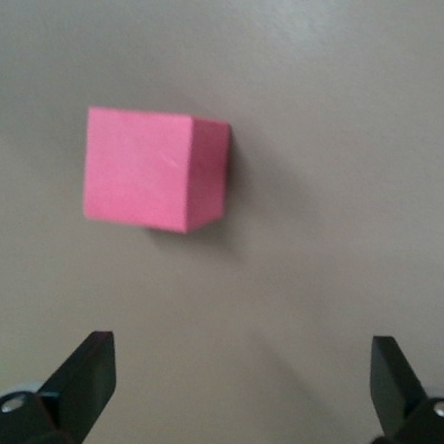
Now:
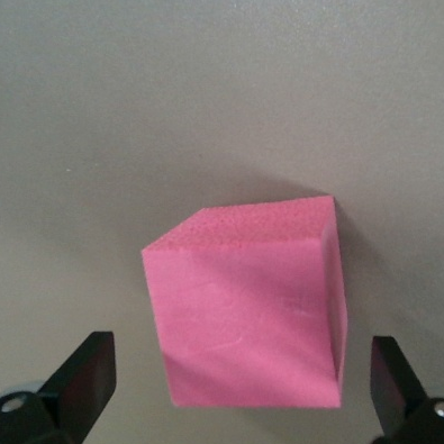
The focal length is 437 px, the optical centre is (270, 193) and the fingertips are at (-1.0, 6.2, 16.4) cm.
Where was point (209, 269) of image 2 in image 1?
[126, 127]
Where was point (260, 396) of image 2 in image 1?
[138, 214]
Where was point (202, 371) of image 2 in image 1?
[108, 193]
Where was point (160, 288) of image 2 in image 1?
[95, 135]
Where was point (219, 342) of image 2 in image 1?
[122, 176]
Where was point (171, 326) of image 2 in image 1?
[96, 161]
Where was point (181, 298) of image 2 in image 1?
[106, 144]
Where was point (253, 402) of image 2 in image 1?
[133, 220]
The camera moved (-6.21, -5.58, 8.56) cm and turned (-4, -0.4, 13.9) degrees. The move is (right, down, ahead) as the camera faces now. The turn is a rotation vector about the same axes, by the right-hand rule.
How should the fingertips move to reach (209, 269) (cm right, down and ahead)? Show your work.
Match in image 1: (126, 127)
Lens distortion: small
Without the rotation = (126, 127) rotated by (4, 0.4, -13.9) degrees = (112, 133)
Shift in y = 133 - 269 = -136 px
Pixels from centre = 133 - 193 = -60 px
Depth = (focal length × move down - pixels from centre × move ahead) / shift = (437 × (-5.58) - (-60) × 8.56) / (-136) = (-2438.46 - (-513.6)) / (-136) = -1924.86 / (-136) = 14.2 cm
Right of the camera = (x - centre x) × depth / focal length = (209 - 270) × 14.2 / 437 = -2.0 cm
Down from the camera = (y - centre y) × depth / focal length = (269 - 193) × 14.2 / 437 = 2.5 cm
Offset = (right, down, depth) - fingertips = (-2.0, 2.5, 14.2) - (-1.0, 6.2, 16.4) = (-1.0, -3.7, -2.2) cm
If I closed now, would that point be between the fingertips? no
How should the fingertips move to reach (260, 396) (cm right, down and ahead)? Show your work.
Match in image 1: (138, 214)
Lens distortion: small
Without the rotation = (138, 214) rotated by (4, 0.4, -13.9) degrees = (147, 214)
Shift in y = 214 - 396 = -182 px
Pixels from centre = 214 - 193 = 21 px
Depth = (focal length × move down - pixels from centre × move ahead) / shift = (437 × (-5.58) - 21 × 8.56) / (-182) = (-2438.46 - 179.76) / (-182) = -2618.22 / (-182) = 14.4 cm
Right of the camera = (x - centre x) × depth / focal length = (260 - 270) × 14.4 / 437 = -0.3 cm
Down from the camera = (y - centre y) × depth / focal length = (396 - 193) × 14.4 / 437 = 6.7 cm
Offset = (right, down, depth) - fingertips = (-0.3, 6.7, 14.4) - (-1.0, 6.2, 16.4) = (0.7, 0.5, -2.0) cm
If I closed now, would that point be between the fingertips? yes
